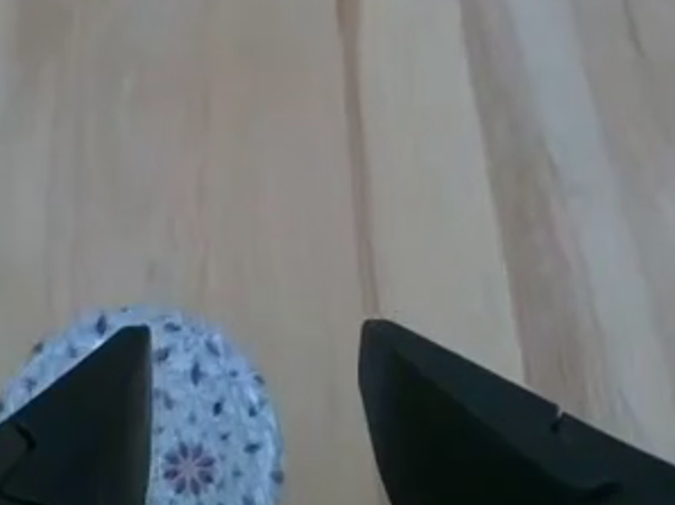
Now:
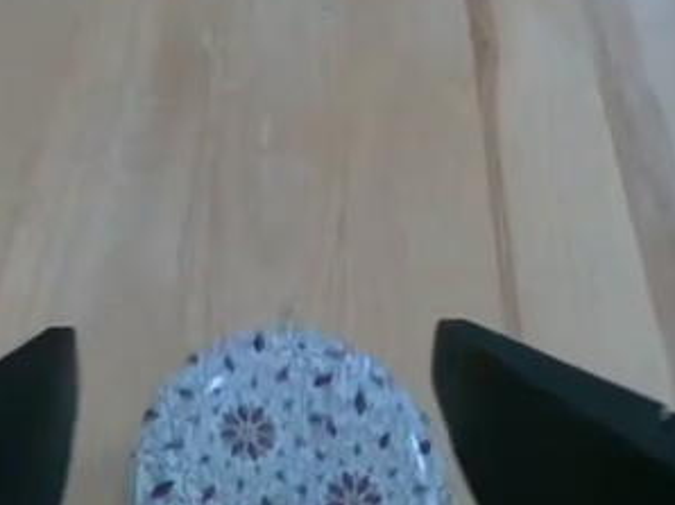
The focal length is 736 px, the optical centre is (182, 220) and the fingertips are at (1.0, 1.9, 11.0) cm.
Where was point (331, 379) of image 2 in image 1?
[169, 354]
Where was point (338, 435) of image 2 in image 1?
[175, 408]
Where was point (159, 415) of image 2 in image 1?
[4, 408]
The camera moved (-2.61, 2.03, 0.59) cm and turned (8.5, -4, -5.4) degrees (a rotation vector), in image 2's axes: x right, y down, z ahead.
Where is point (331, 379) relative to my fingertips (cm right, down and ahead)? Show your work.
Same point in image 1: (169, 354)
Lens distortion: small
With the camera's turn undone = (169, 354) rotated by (-8.5, 4, 5.4) degrees = (203, 471)
Parallax in x = 203 - 331 = -128 px
Pixels from centre = 203 - 182 = 21 px
Depth = (focal length * move right - pixels from centre * move ahead) / parallax = (736 * (-2.61) - 21 * 0.59) / (-128) = (-1920.96 - 12.39) / (-128) = -1933.35 / (-128) = 15.1 cm
Right of the camera = (x - centre x) * depth / focal length = (331 - 182) * 15.1 / 736 = 3.1 cm
Down from the camera = (y - centre y) * depth / focal length = (379 - 220) * 15.1 / 736 = 3.3 cm
From the fingertips = (right, down, depth) - fingertips = (3.1, 3.3, 15.1) - (1.0, 1.9, 11.0) = (2.1, 1.4, 4.1) cm
Between the fingers? no
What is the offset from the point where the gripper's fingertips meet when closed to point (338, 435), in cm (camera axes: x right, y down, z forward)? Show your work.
Same point in image 1: (175, 408)
Lens distortion: small
With the camera's turn undone = (175, 408) rotated by (-8.5, 4, 5.4) degrees = (203, 531)
Parallax in x = 203 - 338 = -135 px
Pixels from centre = 203 - 182 = 21 px
Depth = (focal length * move right - pixels from centre * move ahead) / parallax = (736 * (-2.61) - 21 * 0.59) / (-135) = (-1920.96 - 12.39) / (-135) = -1933.35 / (-135) = 14.3 cm
Right of the camera = (x - centre x) * depth / focal length = (338 - 182) * 14.3 / 736 = 3.0 cm
Down from the camera = (y - centre y) * depth / focal length = (435 - 220) * 14.3 / 736 = 4.2 cm
From the fingertips = (right, down, depth) - fingertips = (3.0, 4.2, 14.3) - (1.0, 1.9, 11.0) = (2.0, 2.3, 3.3) cm
Between the fingers? no
